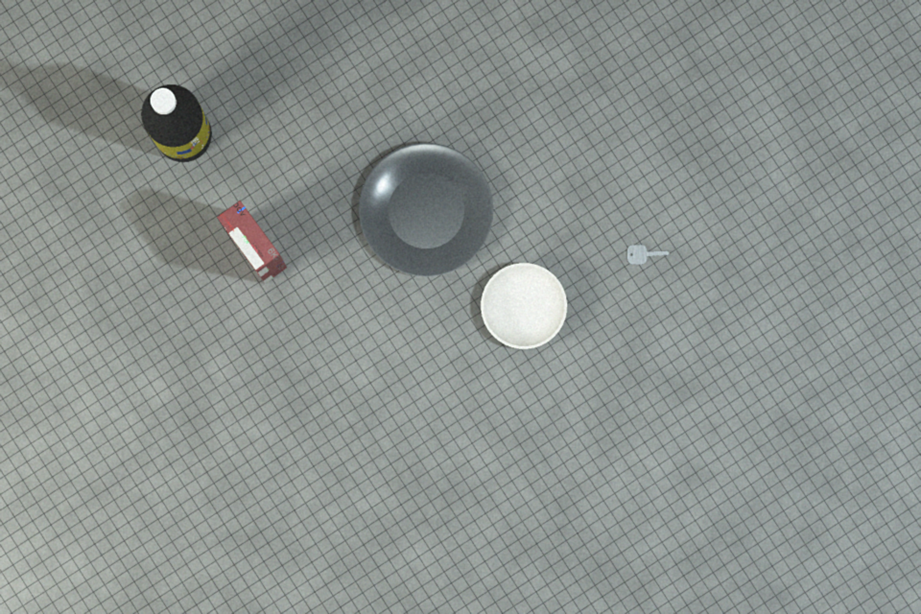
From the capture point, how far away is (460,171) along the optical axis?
4.16 meters

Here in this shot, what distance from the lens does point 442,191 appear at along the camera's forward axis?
13.648 feet

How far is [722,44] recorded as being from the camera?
164.63 inches

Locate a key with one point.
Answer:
(641,254)

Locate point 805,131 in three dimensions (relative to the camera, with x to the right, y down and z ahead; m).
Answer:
(0.459, -0.233, 4.172)

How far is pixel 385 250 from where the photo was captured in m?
4.14

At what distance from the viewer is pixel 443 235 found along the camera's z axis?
415.5cm

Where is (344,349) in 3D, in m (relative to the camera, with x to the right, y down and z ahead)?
(-0.153, 0.056, 4.146)

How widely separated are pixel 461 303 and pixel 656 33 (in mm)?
446

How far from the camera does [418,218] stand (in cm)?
415.7

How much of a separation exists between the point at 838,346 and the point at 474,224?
0.51 m

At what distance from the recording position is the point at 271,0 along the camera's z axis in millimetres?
4185

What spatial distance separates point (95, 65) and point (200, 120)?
262mm

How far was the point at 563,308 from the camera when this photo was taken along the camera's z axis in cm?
412.7

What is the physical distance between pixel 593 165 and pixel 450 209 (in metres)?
0.20

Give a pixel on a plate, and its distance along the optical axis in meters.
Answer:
(426,209), 4.158 meters
